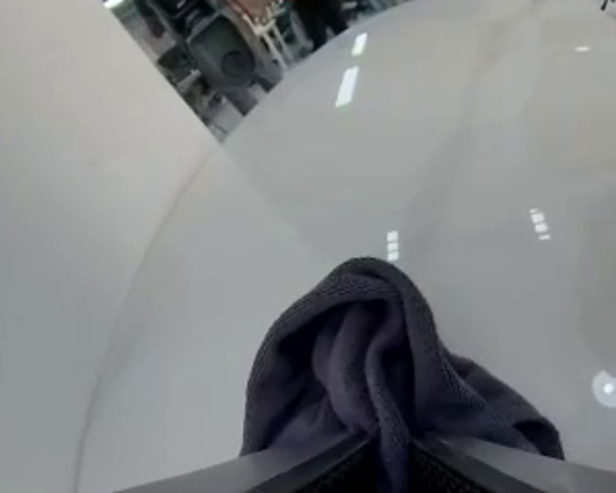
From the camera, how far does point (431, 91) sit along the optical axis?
248 mm

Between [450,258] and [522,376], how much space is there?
65mm

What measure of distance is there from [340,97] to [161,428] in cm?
33.3

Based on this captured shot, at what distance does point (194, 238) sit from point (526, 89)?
0.990 ft

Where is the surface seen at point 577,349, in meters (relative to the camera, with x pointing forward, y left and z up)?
(0.085, -0.100, -0.038)

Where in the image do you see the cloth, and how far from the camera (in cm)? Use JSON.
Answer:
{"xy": [365, 374], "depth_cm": 9.2}

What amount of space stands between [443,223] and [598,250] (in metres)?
0.078

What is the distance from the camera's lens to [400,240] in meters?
0.163

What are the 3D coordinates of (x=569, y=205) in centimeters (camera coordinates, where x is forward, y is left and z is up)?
(12.0, -12.7, 2.4)

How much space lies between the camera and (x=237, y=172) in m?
0.327

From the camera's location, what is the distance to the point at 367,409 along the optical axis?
0.087m

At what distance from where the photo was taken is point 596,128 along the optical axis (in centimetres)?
13.6

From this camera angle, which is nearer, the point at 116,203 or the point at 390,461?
the point at 390,461

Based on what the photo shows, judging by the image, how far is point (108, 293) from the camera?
0.942ft

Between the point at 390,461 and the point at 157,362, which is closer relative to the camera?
the point at 390,461

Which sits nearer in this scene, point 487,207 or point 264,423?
point 264,423

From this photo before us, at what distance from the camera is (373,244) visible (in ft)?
0.560

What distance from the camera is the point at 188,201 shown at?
0.351 m
